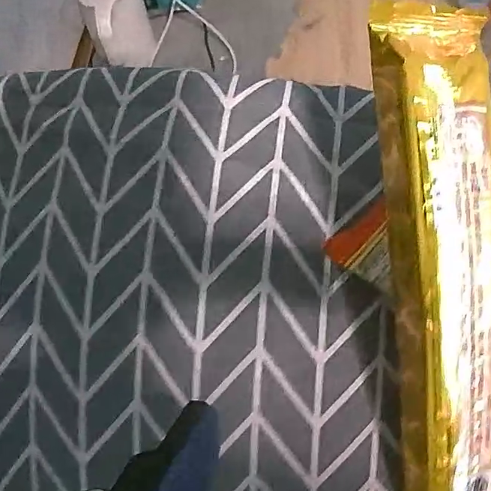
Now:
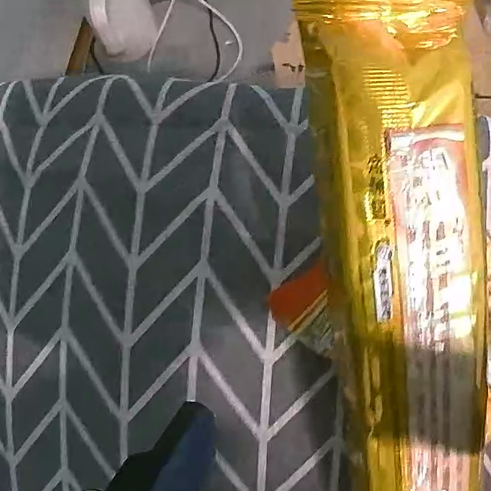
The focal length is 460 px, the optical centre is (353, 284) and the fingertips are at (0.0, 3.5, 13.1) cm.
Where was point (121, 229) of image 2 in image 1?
[200, 190]
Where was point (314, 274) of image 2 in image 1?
[366, 220]
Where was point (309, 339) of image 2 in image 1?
[363, 271]
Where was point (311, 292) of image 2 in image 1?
[364, 233]
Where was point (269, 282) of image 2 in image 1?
[324, 233]
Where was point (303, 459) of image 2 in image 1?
[353, 377]
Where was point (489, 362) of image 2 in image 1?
out of view
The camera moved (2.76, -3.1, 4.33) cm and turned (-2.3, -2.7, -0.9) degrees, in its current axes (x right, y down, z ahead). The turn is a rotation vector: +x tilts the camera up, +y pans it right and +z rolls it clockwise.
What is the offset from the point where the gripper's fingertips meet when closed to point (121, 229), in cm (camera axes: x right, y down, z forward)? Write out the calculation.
In image 1: (200, 190)
Lens distortion: too large to triangulate
Estimated depth ≈ 15.6 cm
Right of the camera ≈ -8.7 cm
Down from the camera ≈ -2.1 cm
Offset = (right, down, depth) - fingertips = (-8.7, -2.1, 15.6) - (0.0, 3.5, 13.1) = (-8.7, -5.6, 2.5) cm
Between the fingers? no
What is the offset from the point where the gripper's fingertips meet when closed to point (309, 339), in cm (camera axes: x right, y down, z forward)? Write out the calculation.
In image 1: (363, 271)
Lens distortion: small
Without the rotation = (363, 271) rotated by (2.3, 2.7, 0.9) degrees = (385, 253)
Parallax in y = 253 - 339 = -86 px
Pixels from centre = 253 - 284 = -31 px
Depth = (focal length * move down - pixels from centre * move ahead) / parallax = (460 * (-3.1) - (-31) * 4.33) / (-86) = (-1426 - (-134.23)) / (-86) = -1291.77 / (-86) = 15.0 cm
Right of the camera = (x - centre x) * depth / focal length = (309 - 353) * 15.0 / 460 = -1.4 cm
Down from the camera = (y - centre y) * depth / focal length = (339 - 284) * 15.0 / 460 = 1.8 cm
Offset = (right, down, depth) - fingertips = (-1.4, 1.8, 15.0) - (0.0, 3.5, 13.1) = (-1.4, -1.7, 1.9) cm
Between the fingers? no
